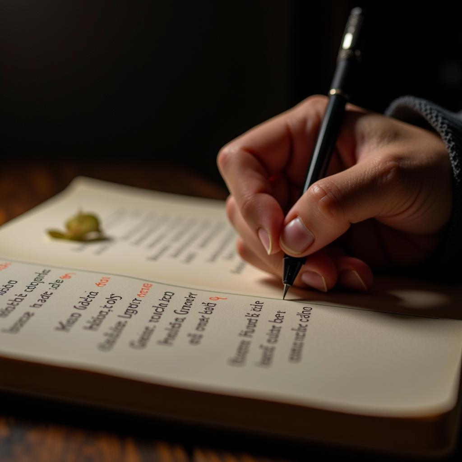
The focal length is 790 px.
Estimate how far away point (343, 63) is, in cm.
36.3
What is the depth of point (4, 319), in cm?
27.5
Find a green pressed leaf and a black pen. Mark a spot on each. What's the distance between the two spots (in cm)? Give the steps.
Green pressed leaf: at (80, 228), depth: about 38.5 cm
Black pen: at (328, 123), depth: about 35.3 cm
Offset in the image plane: about 12.6 cm
Depth offset = 38.5 - 35.3 = 3.2 cm
Distance = sqrt(offset in the image plane^2 + depth offset^2) = sqrt(12.6^2 + 3.2^2) = 13.0 cm
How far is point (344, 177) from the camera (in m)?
0.313
